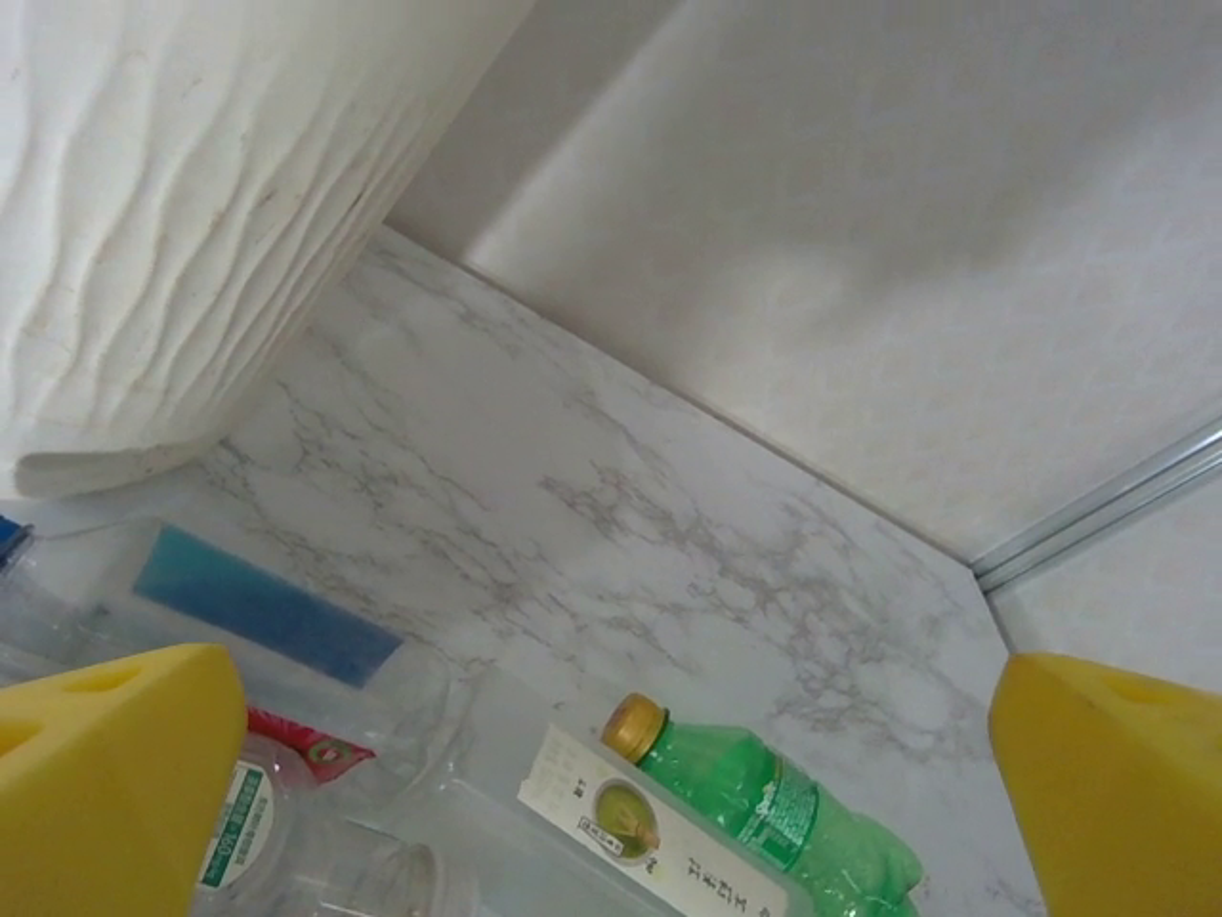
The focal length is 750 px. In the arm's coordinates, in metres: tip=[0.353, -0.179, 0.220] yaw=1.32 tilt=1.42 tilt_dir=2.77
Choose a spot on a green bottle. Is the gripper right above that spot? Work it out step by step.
Green bottle: pixel (764, 803)
Spot straight below the gripper: below the image
Gap right in the image ≈ 0.199 m
Gap up in the image ≈ 0.095 m
Image right, in the arm's axes = (cos(yaw), sin(yaw)) = (cos(1.32), sin(1.32)) = (0.248, 0.969)
Image up, in the arm's axes = (-sin(yaw), cos(yaw)) = (-0.969, 0.248)
Move = gap right * image right + gap up * image up = 0.199 * (0.248, 0.969) + 0.095 * (-0.969, 0.248) = (-0.043, 0.216) m
New position = tip + move = (0.353, -0.179) + (-0.043, 0.216) = (0.310, 0.037) m
Distance to move = sqrt((-0.043)^2 + 0.216^2) = 0.220 m
Lined up (within 0.02 m)? 0.220 >= 0.02, so no
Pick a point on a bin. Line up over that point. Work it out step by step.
Bin: pixel (172, 191)
Spot straight below the gripper: below the image
Gap right in the image ≈ -0.097 m
Gap up in the image ≈ 0.123 m
Image right, in the arm's axes = (cos(yaw), sin(yaw)) = (cos(1.32), sin(1.32)) = (0.248, 0.969)
Image up, in the arm's axes = (-sin(yaw), cos(yaw)) = (-0.969, 0.248)
Move = gap right * image right + gap up * image up = -0.097 * (0.248, 0.969) + 0.123 * (-0.969, 0.248) = (-0.143, -0.063) m
New position = tip + move = (0.353, -0.179) + (-0.143, -0.063) = (0.210, -0.242) m
Distance to move = sqrt((-0.143)^2 + (-0.063)^2) = 0.156 m
Lined up to begin with (within 0.02 m)? 0.156 >= 0.02, so no
